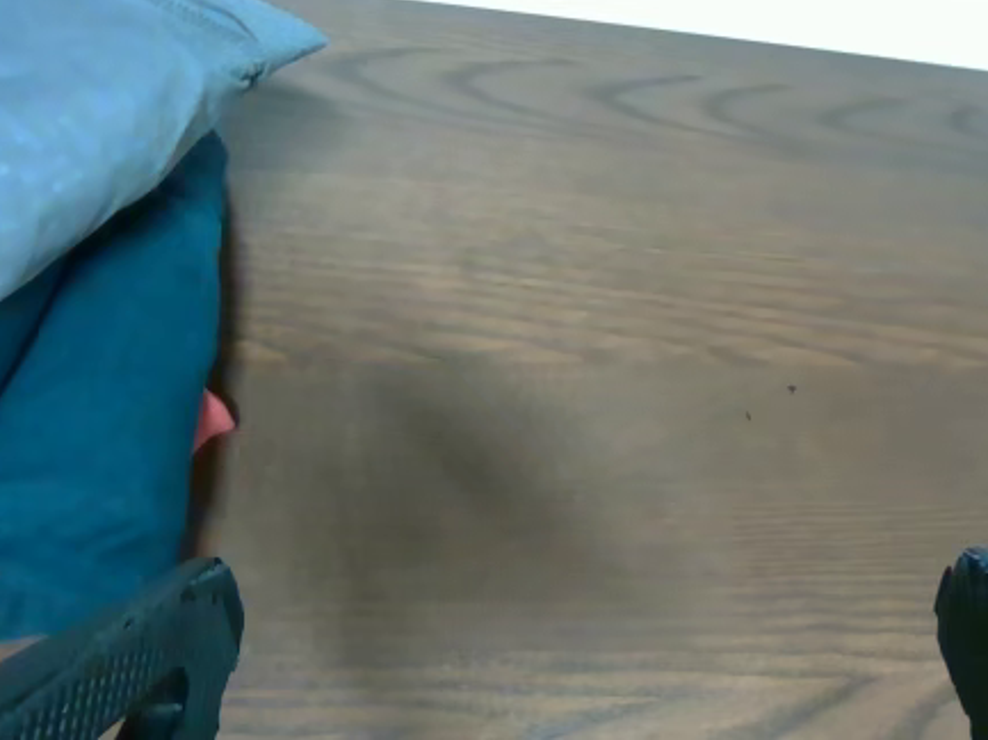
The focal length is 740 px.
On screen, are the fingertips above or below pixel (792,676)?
Above

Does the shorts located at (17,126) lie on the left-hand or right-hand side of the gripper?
Left

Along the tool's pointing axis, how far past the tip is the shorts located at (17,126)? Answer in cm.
Roughly 20.7 centimeters

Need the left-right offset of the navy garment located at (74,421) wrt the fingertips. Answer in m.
Left by 0.199 meters

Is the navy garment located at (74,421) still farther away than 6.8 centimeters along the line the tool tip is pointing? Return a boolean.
True

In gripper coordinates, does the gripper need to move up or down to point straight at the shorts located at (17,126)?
Up

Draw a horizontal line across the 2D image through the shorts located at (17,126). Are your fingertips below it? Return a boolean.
True

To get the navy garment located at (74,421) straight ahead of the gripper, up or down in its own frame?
Down

